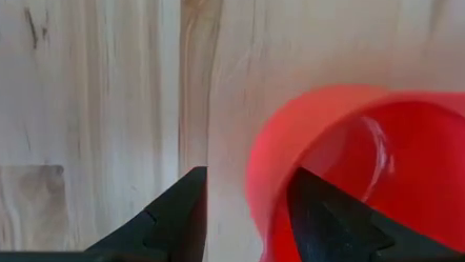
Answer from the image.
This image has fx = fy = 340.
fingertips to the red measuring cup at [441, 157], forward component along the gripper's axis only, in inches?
Approximately 0.7in.
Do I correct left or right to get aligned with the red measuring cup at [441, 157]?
Right.
